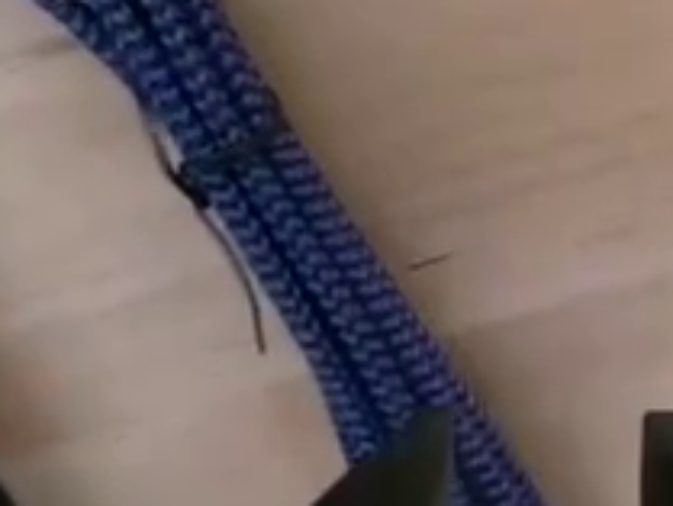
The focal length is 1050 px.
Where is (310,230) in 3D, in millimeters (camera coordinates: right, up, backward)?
(-3, 3, -134)

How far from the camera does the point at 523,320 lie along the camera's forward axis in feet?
0.47

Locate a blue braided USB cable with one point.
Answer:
[198,178]

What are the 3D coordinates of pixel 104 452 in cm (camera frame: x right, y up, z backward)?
(-3.5, -3.1, -16.6)

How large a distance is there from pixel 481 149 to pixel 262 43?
0.03m

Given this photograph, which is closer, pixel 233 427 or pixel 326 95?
pixel 326 95

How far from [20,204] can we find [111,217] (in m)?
0.01

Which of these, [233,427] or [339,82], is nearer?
[339,82]

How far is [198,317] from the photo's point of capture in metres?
0.15

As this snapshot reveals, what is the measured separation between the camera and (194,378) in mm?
157

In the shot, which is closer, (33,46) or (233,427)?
(33,46)

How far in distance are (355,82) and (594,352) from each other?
0.05 m

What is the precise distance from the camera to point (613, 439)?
14.9 cm

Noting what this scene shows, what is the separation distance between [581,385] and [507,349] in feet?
0.04

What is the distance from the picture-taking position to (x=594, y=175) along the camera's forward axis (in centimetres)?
13.1

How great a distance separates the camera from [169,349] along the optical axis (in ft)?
0.51

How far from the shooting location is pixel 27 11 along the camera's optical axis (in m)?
0.14

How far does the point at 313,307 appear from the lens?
0.449ft
